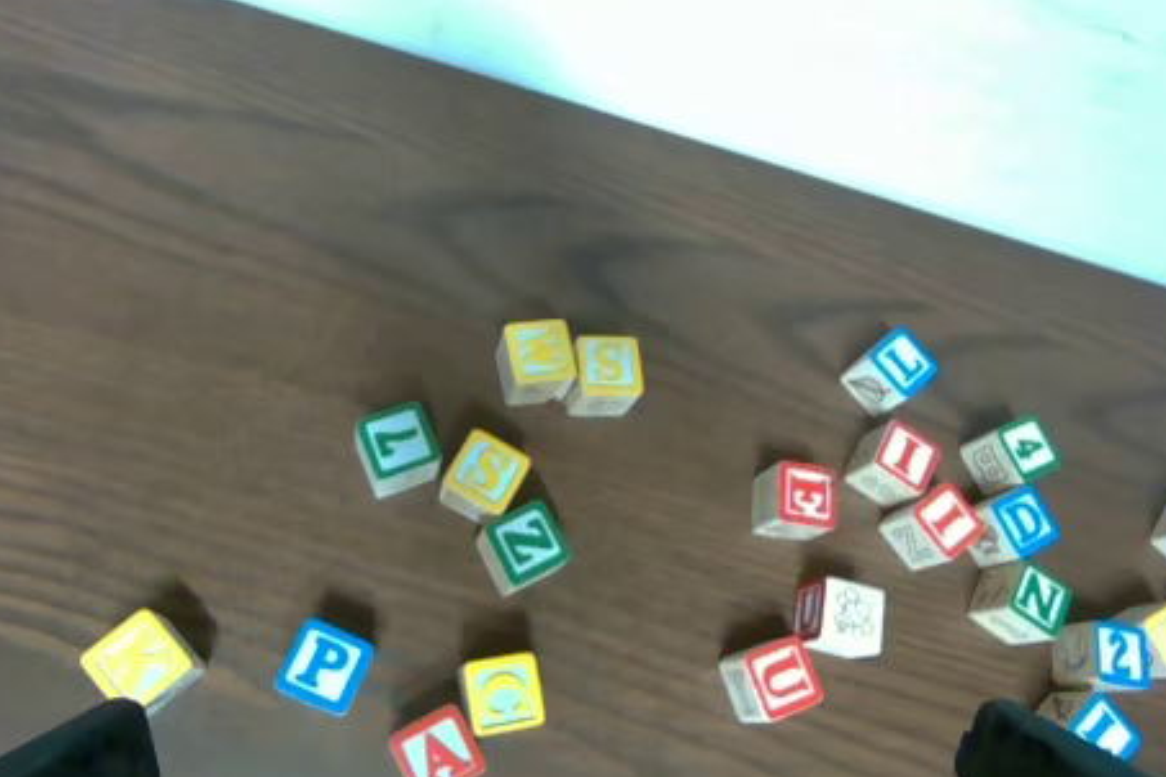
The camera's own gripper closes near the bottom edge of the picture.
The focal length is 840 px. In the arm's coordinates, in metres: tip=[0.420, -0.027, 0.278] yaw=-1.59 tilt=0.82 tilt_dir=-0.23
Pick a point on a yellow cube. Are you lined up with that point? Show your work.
Yellow cube: at (498, 680)
Spot straight below the gripper: (405, 747)
Error right in the picture ~ 0.035 m
Error up in the picture ~ 0.027 m
Picture right, in the arm's axes = (cos(yaw), sin(yaw)) = (cos(-1.59), sin(-1.59)) = (-0.019, -1.000)
Picture up, in the arm's axes = (-sin(yaw), cos(yaw)) = (1.000, -0.019)
Move = error right * picture right + error up * picture up = 0.035 * (-0.019, -1.000) + 0.027 * (1.000, -0.019) = (0.026, -0.036) m
Target = tip + move = (0.420, -0.027) + (0.026, -0.036) = (0.446, -0.063) m
Distance to move = sqrt(0.026**2 + (-0.036)**2) = 0.044 m
Lined up (within 0.02 m)? 0.044 >= 0.02, so no
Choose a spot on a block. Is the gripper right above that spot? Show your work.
Block: at (325, 667)
Spot straight below the gripper: (405, 747)
Error right in the picture ~ -0.034 m
Error up in the picture ~ 0.029 m
Picture right, in the arm's axes = (cos(yaw), sin(yaw)) = (cos(-1.59), sin(-1.59)) = (-0.019, -1.000)
Picture up, in the arm's axes = (-sin(yaw), cos(yaw)) = (1.000, -0.019)
Move = error right * picture right + error up * picture up = -0.034 * (-0.019, -1.000) + 0.029 * (1.000, -0.019) = (0.030, 0.033) m
Target = tip + move = (0.420, -0.027) + (0.030, 0.033) = (0.450, 0.006) m
Distance to move = sqrt(0.030**2 + 0.033**2) = 0.045 m
Lined up (within 0.02 m)? 0.045 >= 0.02, so no
